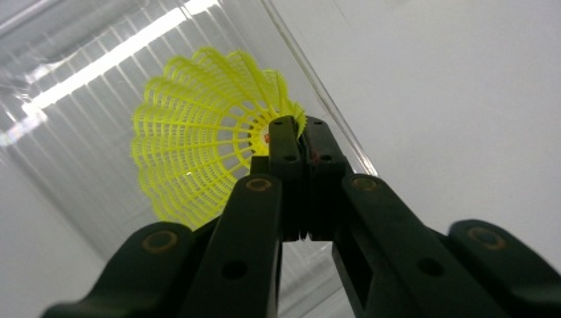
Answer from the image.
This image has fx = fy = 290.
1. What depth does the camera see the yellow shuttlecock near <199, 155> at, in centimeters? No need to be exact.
17 centimeters.
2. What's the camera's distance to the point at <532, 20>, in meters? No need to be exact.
0.21 meters.
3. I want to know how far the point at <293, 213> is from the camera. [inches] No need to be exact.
4 inches.
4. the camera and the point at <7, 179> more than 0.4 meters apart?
No.
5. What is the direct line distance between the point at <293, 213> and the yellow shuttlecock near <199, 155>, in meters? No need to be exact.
0.10 meters.
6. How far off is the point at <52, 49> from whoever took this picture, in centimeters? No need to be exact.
16 centimeters.
